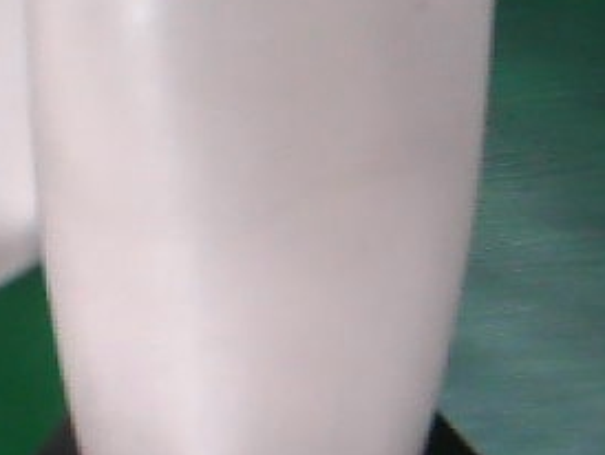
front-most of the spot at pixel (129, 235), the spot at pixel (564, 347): the spot at pixel (129, 235)
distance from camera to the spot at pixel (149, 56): 81 mm
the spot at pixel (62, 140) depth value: 88 mm
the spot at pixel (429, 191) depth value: 89 mm
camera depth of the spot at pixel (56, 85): 87 mm
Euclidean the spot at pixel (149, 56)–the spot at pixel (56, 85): 10 mm
